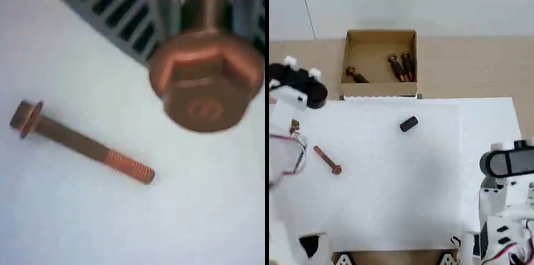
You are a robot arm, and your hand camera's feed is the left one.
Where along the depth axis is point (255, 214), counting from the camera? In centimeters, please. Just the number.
25.9
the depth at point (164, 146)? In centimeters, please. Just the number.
28.2
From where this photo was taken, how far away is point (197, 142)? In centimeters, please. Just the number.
27.4
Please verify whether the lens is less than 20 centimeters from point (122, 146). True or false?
false
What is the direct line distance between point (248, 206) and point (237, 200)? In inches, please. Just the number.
0.5
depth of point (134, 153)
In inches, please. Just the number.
11.4
